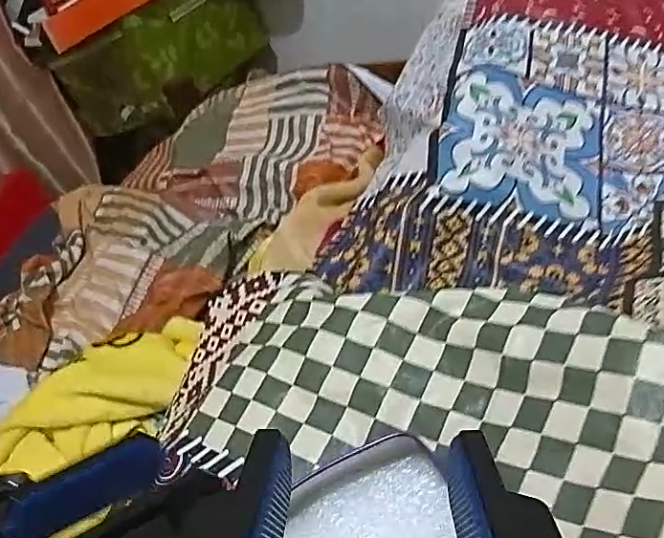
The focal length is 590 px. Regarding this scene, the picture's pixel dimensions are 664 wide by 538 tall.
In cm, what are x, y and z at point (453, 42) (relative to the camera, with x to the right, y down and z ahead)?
(10.9, -20.8, 50.5)

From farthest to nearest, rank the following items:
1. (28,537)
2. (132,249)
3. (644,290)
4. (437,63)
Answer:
(132,249), (437,63), (644,290), (28,537)

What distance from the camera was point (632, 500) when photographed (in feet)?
0.56

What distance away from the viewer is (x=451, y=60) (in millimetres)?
485

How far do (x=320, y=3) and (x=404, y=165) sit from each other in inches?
48.75

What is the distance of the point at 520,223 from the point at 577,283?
58 mm

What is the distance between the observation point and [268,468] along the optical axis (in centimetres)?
10.3

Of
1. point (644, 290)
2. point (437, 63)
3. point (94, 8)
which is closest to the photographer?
point (644, 290)

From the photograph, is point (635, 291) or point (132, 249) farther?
point (132, 249)

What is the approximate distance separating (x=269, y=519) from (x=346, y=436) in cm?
16.3

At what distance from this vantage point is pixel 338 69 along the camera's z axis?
87.0cm

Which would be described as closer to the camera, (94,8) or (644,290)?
(644,290)

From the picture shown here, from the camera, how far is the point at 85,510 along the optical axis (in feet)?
0.50

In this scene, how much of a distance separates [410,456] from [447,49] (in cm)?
40.8

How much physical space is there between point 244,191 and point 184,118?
0.37 m

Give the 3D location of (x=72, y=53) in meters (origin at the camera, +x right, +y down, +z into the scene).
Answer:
(-0.664, -0.556, 1.338)

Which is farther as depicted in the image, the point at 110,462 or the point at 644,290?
the point at 644,290

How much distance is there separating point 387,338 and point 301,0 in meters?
1.48

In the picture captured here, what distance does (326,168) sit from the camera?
0.82 meters

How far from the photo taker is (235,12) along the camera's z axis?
4.884 feet

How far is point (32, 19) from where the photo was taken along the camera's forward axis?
1.35 m

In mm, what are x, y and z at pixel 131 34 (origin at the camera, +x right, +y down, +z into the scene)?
(-471, -551, 1257)

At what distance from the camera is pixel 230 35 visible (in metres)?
1.49
